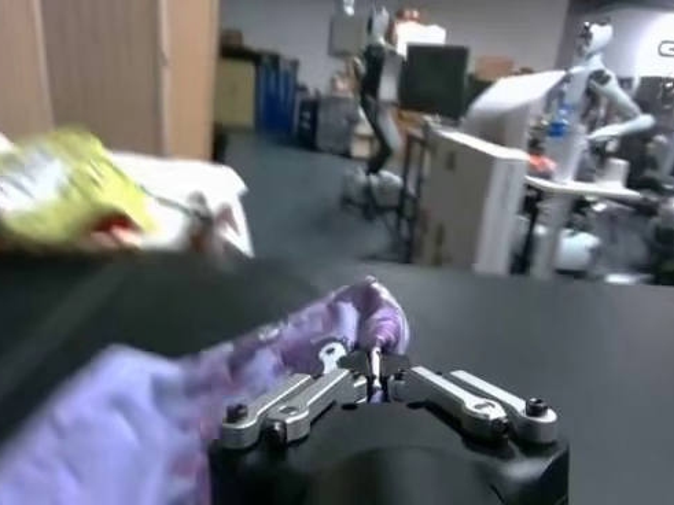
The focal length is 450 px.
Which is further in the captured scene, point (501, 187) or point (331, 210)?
point (331, 210)

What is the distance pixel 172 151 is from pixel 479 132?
5.801 feet

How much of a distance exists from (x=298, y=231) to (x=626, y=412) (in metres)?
2.83

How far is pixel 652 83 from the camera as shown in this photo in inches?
248.92

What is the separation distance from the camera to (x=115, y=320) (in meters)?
0.48

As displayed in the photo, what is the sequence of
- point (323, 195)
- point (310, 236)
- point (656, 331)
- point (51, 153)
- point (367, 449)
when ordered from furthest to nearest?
point (323, 195) > point (310, 236) > point (51, 153) > point (656, 331) > point (367, 449)

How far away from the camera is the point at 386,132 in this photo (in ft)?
11.78

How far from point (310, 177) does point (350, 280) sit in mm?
4190

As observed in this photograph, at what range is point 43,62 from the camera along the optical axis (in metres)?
1.94

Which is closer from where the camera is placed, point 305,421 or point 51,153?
point 305,421

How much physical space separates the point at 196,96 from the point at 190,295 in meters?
2.05

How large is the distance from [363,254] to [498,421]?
2.73 m

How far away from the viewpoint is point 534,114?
2435 mm

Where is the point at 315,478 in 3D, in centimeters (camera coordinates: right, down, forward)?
(-0.6, 6.8, 13.5)

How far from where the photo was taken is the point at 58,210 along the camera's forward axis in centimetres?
61.3

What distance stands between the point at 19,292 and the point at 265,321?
0.28 metres

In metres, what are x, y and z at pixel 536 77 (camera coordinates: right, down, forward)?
(1.139, -0.999, 2.519)

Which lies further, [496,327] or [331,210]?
[331,210]

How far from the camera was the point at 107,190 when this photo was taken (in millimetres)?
669

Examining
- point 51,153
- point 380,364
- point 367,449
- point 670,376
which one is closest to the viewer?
point 367,449

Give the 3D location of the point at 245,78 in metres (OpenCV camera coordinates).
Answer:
(-1.499, -2.843, 7.435)

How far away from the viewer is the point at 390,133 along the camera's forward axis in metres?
3.61

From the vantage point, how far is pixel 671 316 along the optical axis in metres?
0.61
